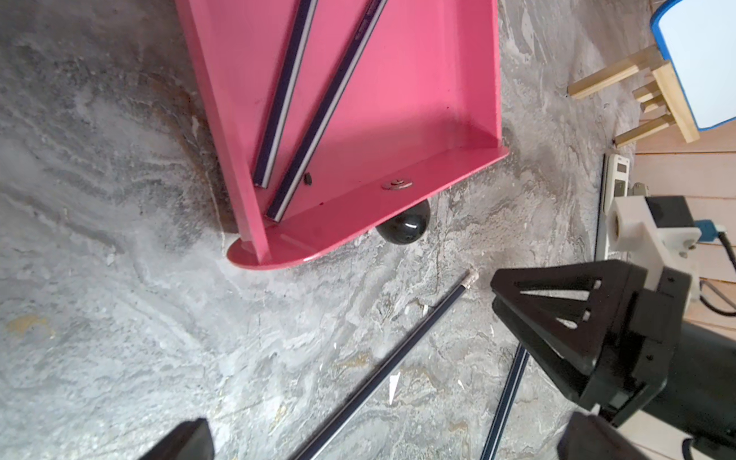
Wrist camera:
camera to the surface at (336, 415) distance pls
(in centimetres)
approximately 21.6 centimetres
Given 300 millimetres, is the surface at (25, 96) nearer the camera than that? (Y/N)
Y
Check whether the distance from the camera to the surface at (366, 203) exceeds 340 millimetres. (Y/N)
N
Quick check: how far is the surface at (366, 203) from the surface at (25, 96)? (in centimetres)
approximately 11.9 centimetres
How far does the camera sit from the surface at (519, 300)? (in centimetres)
approximately 23.9 centimetres
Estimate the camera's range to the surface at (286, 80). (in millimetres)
approximately 157 millimetres
